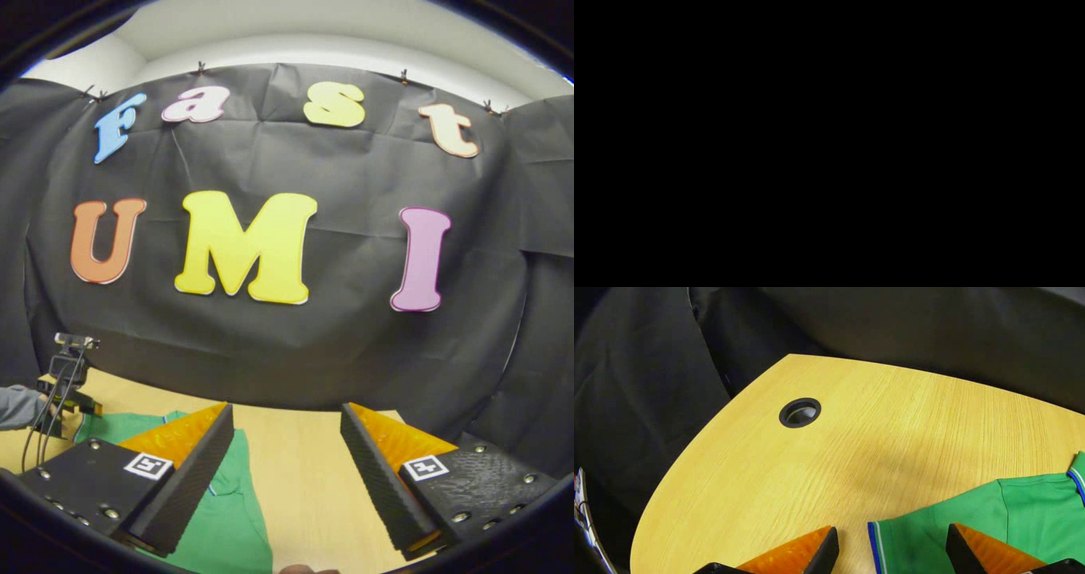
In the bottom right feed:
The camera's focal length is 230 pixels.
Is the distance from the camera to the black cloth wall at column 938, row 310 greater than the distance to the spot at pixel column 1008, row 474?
Yes.
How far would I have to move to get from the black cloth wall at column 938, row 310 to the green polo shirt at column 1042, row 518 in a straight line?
0.283 m.
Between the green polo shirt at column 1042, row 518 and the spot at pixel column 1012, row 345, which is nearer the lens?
The green polo shirt at column 1042, row 518.
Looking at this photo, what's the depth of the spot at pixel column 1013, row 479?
0.140 m.
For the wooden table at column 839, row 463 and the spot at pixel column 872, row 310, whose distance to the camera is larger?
The spot at pixel column 872, row 310.
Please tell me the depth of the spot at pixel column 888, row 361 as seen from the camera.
0.317 m.
